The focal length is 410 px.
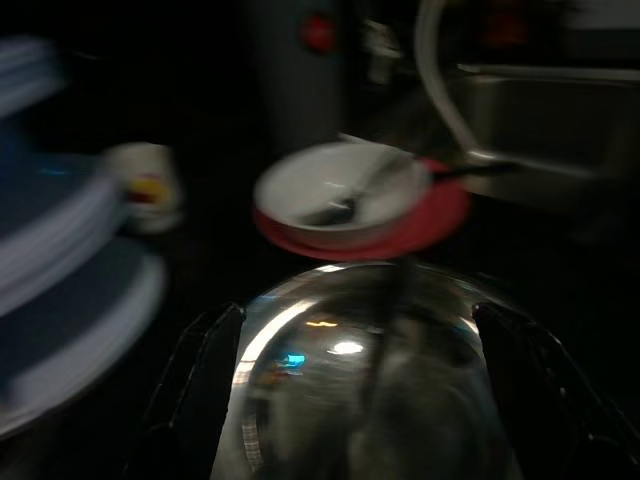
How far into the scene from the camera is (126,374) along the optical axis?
30.8cm

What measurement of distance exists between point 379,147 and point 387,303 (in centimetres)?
22.9

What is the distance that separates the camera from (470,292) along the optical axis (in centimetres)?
22.5

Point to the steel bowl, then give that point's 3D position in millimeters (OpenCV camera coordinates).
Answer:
(360,380), at (22, 79, 224)

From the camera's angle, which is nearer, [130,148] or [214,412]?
[214,412]

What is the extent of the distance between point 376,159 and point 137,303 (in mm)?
262

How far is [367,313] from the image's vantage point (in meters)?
0.245

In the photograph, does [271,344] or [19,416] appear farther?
[19,416]

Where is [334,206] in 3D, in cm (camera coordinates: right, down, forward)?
(1.4, -3.1, 40.7)

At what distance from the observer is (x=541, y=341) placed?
0.266 ft

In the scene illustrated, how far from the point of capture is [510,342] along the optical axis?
0.086 meters

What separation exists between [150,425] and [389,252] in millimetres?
290

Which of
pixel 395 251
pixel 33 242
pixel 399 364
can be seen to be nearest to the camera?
pixel 399 364

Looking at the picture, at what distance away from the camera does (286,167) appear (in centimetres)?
41.2

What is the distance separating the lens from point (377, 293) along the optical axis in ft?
0.820

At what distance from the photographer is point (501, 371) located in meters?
0.089

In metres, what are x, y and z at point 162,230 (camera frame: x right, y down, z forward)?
(-0.172, -0.007, 0.445)

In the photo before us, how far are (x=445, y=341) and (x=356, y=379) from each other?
53mm
